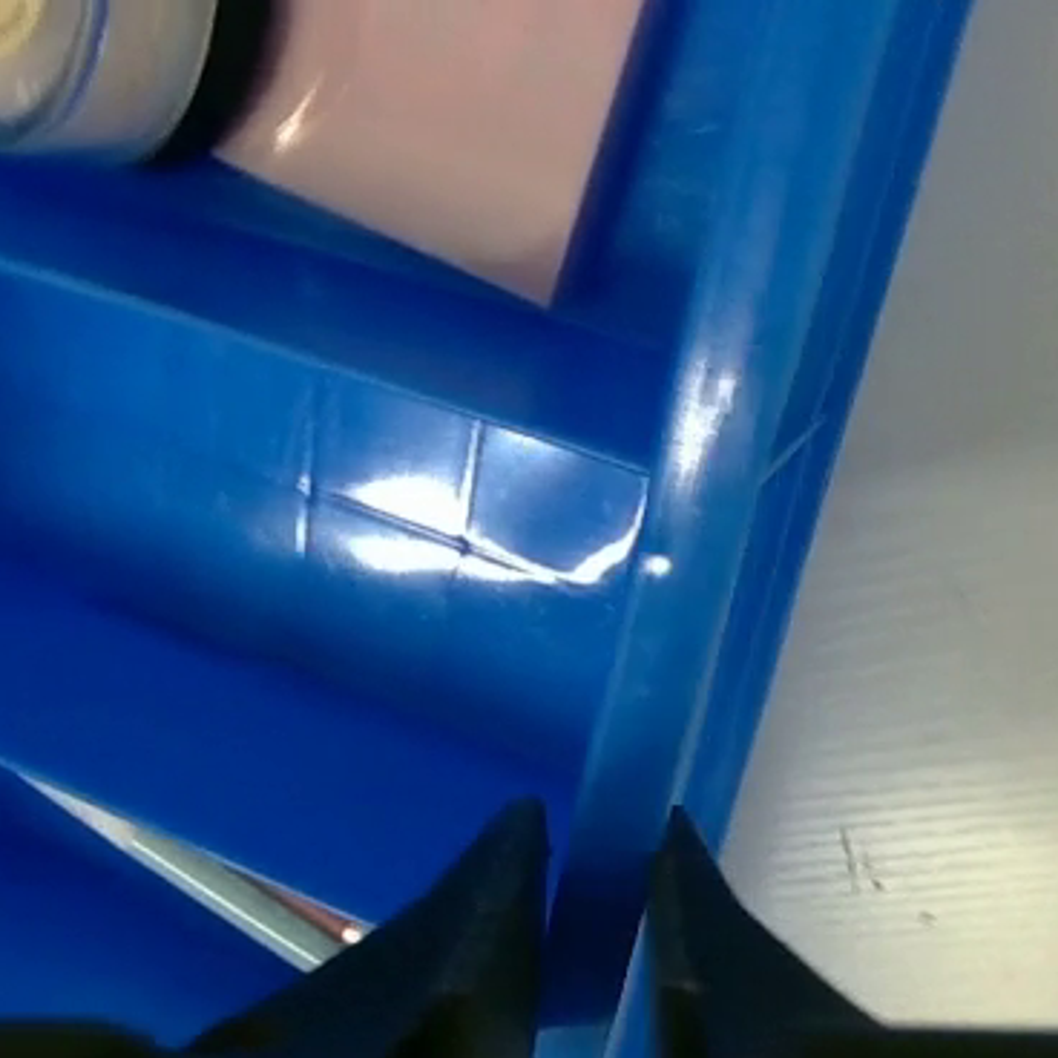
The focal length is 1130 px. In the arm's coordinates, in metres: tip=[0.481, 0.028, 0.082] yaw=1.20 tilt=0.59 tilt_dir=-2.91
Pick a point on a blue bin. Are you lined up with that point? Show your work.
Blue bin: pixel (145, 490)
Going straight down, the gripper lands at: (729, 669)
Error right in the image ≈ -0.120 m
Error up in the image ≈ 0.024 m
Image right, in the arm's axes = (cos(yaw), sin(yaw)) = (cos(1.20), sin(1.20)) = (0.362, 0.932)
Image up, in the arm's axes = (-sin(yaw), cos(yaw)) = (-0.932, 0.362)
Move = error right × image right + error up × image up = -0.120 × (0.362, 0.932) + 0.024 × (-0.932, 0.362) = (-0.066, -0.103) m
Target = tip + move = (0.481, 0.028) + (-0.066, -0.103) = (0.415, -0.075) m
Length of the move = √((-0.066)² + (-0.103)²) = 0.122 m
Lined up (within 0.02 m)? 0.122 ≥ 0.02, so no
